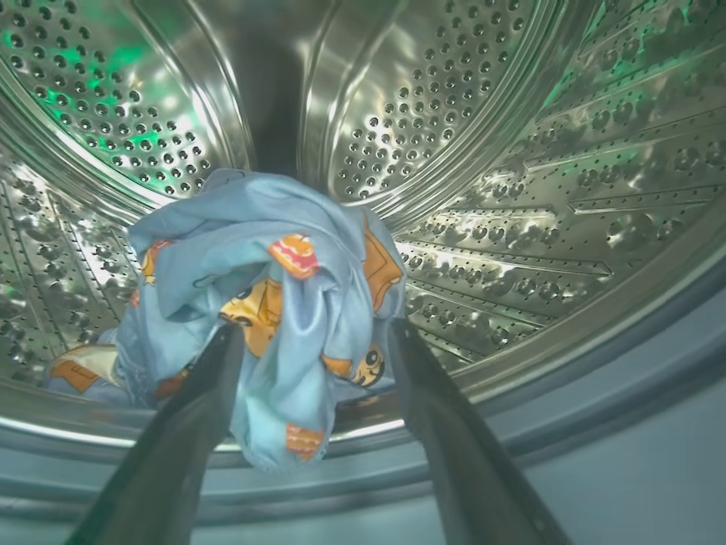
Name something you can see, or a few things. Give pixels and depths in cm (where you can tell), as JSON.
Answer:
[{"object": "clothes", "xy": [267, 257]}, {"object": "steel drum", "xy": [523, 188], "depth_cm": 32.2}, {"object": "grey seal", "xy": [31, 469], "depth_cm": 11.9}]

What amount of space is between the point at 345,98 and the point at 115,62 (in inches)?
7.76

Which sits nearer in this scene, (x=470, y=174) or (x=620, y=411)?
(x=620, y=411)

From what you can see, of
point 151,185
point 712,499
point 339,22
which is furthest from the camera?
point 151,185

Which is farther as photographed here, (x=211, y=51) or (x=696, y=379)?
(x=211, y=51)

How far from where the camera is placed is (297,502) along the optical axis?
149mm

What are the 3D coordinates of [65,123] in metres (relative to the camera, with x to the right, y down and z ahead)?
(-0.262, -0.131, 0.290)

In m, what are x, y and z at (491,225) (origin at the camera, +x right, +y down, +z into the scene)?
(0.109, -0.040, 0.326)

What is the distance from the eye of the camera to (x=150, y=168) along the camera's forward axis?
1.103 ft

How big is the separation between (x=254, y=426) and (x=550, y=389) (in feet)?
0.355

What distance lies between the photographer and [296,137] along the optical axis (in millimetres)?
334

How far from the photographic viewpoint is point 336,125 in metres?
0.343

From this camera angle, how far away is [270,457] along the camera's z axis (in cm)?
11.5

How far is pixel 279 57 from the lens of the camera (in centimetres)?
28.1

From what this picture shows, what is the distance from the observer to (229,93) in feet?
0.983

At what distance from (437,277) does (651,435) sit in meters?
0.214

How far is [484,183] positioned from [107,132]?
0.351m

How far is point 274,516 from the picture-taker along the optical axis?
144 millimetres
